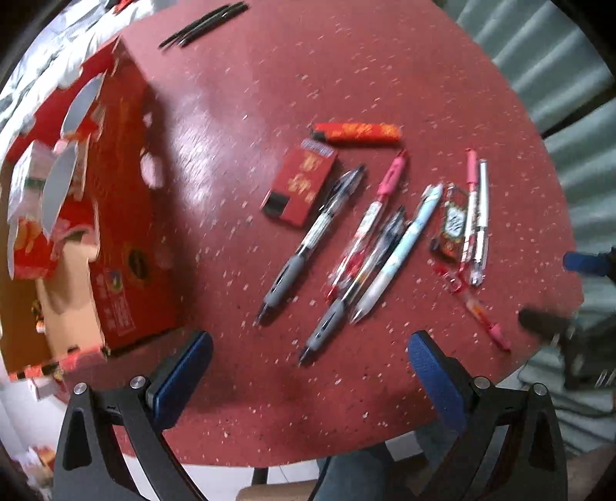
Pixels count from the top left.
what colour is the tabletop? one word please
red

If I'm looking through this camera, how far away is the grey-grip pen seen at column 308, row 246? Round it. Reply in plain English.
The picture puts the grey-grip pen seen at column 308, row 246 at a depth of 17 centimeters.

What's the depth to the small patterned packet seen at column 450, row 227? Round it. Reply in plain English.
From the look of it, the small patterned packet seen at column 450, row 227 is 18 centimeters from the camera.

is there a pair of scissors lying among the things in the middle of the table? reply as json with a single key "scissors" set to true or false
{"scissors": false}

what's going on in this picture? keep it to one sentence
a robot gripper's view looks down on a round table with assorted pens, a few small packets and an open cardboard box on the left.

